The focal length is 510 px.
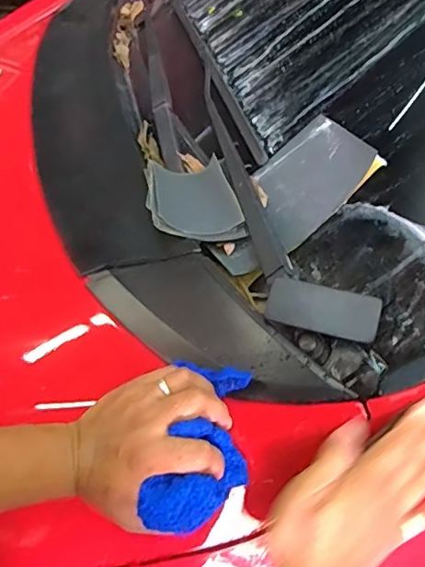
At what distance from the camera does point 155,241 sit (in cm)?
61.7

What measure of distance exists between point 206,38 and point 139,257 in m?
0.529

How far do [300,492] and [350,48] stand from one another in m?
0.604

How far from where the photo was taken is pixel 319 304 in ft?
1.618

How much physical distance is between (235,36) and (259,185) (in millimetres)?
384

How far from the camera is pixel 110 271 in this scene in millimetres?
610

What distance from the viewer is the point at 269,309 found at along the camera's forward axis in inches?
19.88

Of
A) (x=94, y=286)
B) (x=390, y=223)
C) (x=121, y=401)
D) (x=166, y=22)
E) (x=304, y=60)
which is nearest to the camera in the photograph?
(x=121, y=401)

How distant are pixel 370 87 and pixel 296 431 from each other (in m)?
0.460

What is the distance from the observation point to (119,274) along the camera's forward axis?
600mm

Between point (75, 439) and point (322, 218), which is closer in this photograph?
point (75, 439)

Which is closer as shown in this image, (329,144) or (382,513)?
(382,513)

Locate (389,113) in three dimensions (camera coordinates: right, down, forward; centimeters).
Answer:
(22.2, -21.4, 61.1)

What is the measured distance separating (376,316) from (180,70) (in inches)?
24.27

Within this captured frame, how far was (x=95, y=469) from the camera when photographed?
446 millimetres

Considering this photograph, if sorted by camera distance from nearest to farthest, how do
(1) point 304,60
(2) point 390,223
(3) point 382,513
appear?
1. (3) point 382,513
2. (2) point 390,223
3. (1) point 304,60

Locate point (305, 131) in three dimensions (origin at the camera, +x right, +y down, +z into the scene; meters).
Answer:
(0.125, -0.202, 0.661)

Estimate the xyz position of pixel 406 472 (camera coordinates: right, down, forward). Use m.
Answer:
(0.154, 0.150, 0.402)

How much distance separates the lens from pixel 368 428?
0.408 meters

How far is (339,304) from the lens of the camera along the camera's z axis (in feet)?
1.597

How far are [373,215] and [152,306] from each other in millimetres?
266

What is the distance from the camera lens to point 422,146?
566mm

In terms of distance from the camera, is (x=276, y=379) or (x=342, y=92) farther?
(x=342, y=92)
